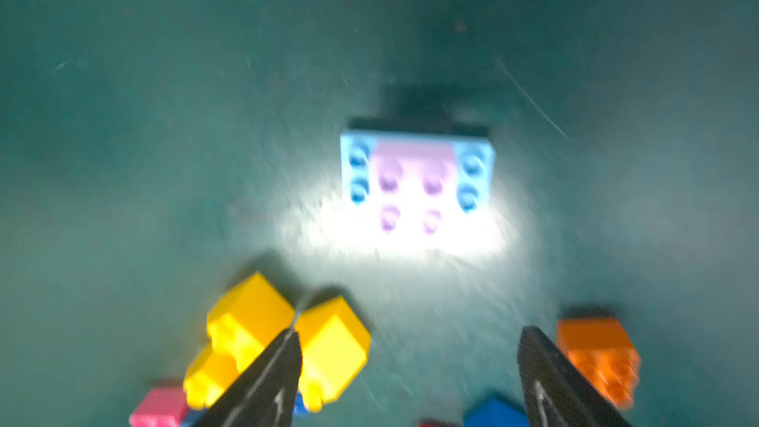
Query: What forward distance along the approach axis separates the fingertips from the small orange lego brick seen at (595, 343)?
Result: That'd be 4.4 centimeters.
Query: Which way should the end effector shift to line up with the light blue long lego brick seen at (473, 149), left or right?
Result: Going by the photo, right.
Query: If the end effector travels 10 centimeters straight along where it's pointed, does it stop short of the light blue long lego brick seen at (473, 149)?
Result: Nope.
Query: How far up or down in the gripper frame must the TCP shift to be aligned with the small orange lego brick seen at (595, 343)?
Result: It's 5.5 centimeters down.
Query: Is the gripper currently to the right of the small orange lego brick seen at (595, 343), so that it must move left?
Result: Nope.
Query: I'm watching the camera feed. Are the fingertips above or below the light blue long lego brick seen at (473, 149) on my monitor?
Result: In the picture, the fingertips are below the light blue long lego brick seen at (473, 149).
